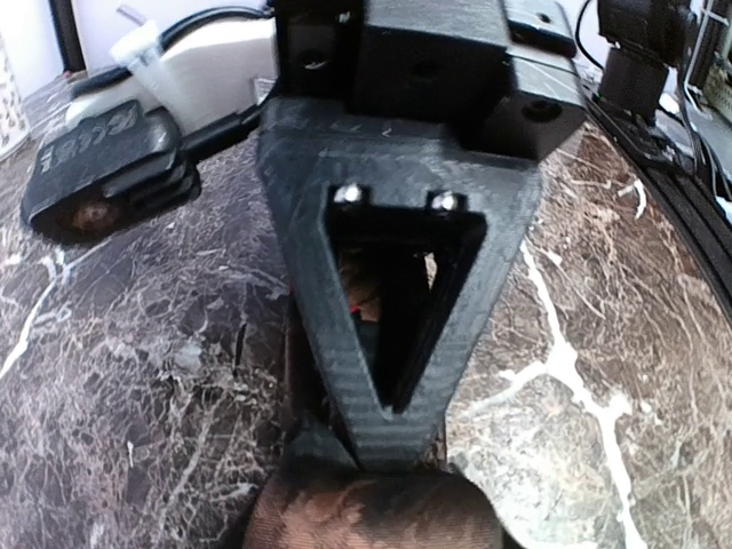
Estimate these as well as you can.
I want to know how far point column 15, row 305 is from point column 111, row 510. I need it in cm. 11.6
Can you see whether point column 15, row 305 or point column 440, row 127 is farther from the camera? point column 15, row 305
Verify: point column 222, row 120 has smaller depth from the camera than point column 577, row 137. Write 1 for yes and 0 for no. 1
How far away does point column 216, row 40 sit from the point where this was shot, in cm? 8.6
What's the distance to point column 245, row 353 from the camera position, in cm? 12.8
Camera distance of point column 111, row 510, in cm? 8.6
